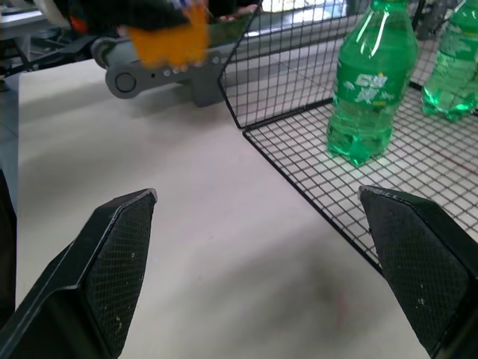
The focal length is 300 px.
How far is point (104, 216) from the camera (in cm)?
7.3
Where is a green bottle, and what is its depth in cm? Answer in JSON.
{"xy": [377, 55], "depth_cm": 22.8}
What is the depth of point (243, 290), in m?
0.198
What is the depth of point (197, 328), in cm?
17.9
